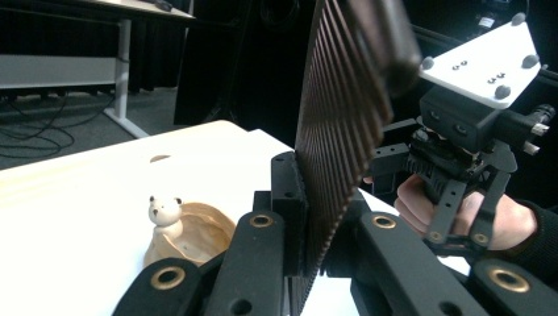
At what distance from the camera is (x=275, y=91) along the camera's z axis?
1590 mm

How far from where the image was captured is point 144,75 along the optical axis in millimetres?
2159

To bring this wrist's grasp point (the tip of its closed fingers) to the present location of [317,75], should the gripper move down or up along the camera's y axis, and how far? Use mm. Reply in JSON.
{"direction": "up", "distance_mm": 31}

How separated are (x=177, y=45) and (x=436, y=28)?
1.864m

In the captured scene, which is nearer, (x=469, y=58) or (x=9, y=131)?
(x=469, y=58)

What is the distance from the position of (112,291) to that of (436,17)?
4.296 ft

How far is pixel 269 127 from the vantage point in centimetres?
168.0

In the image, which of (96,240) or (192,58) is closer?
(96,240)

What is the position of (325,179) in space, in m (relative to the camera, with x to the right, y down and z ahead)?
(0.011, 0.005, 0.069)

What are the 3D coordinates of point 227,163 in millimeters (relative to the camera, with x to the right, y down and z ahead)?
(-94, 10, 518)

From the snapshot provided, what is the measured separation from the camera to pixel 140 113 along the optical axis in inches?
77.35

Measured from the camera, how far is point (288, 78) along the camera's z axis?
1529 mm

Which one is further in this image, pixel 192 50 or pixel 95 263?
pixel 192 50

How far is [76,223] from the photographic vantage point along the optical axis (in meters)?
0.318

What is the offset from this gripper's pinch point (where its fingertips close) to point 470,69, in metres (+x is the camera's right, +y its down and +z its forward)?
(0.100, -0.058, 0.048)

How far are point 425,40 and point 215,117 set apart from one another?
1.141m

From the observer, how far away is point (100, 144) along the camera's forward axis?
155.0cm

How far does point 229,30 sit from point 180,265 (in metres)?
1.549

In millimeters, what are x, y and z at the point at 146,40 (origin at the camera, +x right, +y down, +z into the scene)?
(-946, -843, 2028)

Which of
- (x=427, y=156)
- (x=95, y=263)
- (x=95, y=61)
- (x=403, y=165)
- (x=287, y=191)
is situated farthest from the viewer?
(x=95, y=61)

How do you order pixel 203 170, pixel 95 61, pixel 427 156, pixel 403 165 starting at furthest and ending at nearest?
1. pixel 95 61
2. pixel 203 170
3. pixel 403 165
4. pixel 427 156

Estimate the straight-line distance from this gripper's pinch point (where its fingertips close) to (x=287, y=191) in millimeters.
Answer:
30

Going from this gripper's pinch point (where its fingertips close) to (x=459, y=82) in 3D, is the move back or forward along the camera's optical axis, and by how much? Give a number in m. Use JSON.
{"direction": "forward", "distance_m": 0.043}

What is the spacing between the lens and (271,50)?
1541 millimetres

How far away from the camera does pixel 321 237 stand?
70 millimetres

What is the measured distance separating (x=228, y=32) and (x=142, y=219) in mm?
1320

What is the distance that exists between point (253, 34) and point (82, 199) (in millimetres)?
1386
